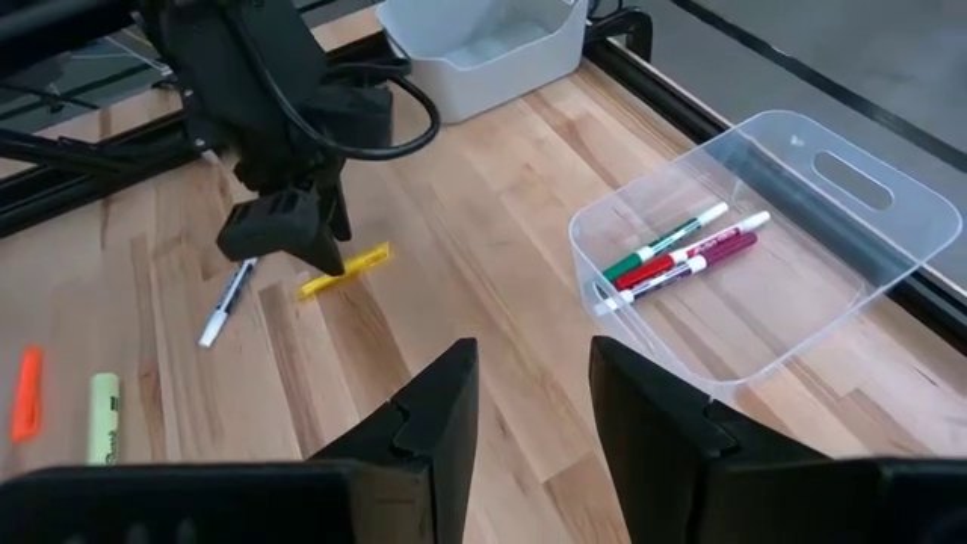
Input: Project the fingertip-to-green marker at <656, 248> vector onto the approach axis: how long is it? Tell me briefly.
Output: The green marker at <656, 248>: 10.2 inches.
Input: Should the end effector go left or right so it's aligned with the green marker at <656, 248>? Tell me briefly.
Output: Right, that's it.
Input: To get my fingers lined up with the purple marker at <703, 262>, which way and how far do I move sideways? Tell me briefly.
Output: For the purple marker at <703, 262>: 5.6 inches right.
Input: How far past the fingertips, in the pointing direction, is the purple marker at <703, 262>? Tell me briefly.
Output: Looks like 9.6 inches.
